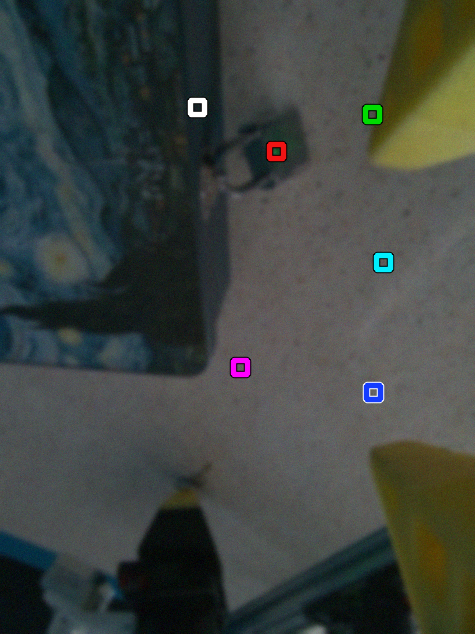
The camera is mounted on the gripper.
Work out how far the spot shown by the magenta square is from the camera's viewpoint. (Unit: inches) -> The spot shown by the magenta square is at a depth of 11.1 in.
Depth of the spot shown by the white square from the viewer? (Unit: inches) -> The photo places the spot shown by the white square at a depth of 5.4 in.
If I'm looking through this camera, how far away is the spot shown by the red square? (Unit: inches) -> The spot shown by the red square lies at roughly 6.8 in from the camera.
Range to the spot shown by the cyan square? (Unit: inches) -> The depth of the spot shown by the cyan square is 8.7 in.
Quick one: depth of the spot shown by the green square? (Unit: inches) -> The depth of the spot shown by the green square is 7.2 in.
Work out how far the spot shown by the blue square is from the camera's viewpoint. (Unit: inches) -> Judging by eye, the spot shown by the blue square is 10.9 in from the camera.
